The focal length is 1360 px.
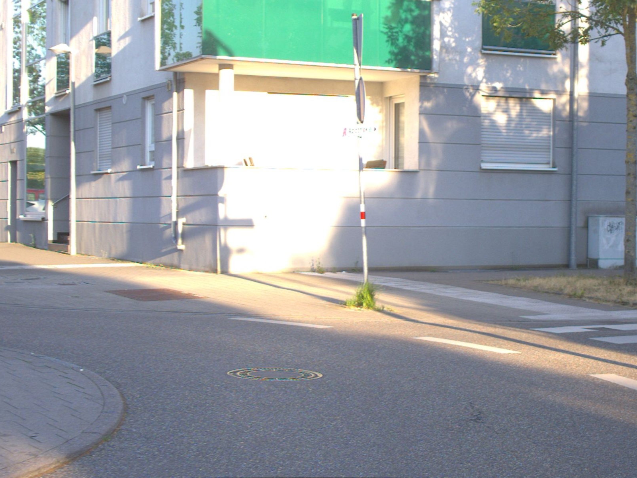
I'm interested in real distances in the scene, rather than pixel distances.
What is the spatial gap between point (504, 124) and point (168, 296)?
8.22m

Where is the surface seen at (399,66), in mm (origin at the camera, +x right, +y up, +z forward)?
(1389, 2950, 23464)

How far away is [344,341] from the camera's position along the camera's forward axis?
14948mm

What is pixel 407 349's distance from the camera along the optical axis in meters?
14.1

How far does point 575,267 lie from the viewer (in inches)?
1022

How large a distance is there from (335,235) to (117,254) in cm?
659

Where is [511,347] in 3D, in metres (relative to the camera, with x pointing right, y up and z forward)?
(2.03, -1.13, 14.43)

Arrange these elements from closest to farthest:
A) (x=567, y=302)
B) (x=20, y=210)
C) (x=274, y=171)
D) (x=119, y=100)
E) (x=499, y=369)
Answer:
1. (x=499, y=369)
2. (x=567, y=302)
3. (x=274, y=171)
4. (x=119, y=100)
5. (x=20, y=210)

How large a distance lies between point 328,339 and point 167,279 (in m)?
8.60

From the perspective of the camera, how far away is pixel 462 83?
24742mm

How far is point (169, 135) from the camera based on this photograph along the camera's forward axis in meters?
25.3

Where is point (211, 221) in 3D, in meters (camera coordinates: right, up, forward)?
(-1.83, 0.29, 23.27)

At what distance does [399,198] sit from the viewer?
947 inches

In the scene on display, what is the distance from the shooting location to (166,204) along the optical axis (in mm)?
25495

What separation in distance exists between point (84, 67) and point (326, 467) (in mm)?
23335

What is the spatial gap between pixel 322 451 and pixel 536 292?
12513 mm

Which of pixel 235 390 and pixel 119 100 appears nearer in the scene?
pixel 235 390

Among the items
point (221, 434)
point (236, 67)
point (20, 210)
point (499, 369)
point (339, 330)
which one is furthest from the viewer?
point (20, 210)

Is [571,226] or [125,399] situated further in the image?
[571,226]

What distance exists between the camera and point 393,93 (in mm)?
25668

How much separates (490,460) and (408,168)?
17628 millimetres

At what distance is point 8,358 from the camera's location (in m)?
12.6

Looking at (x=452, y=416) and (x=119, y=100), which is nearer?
(x=452, y=416)
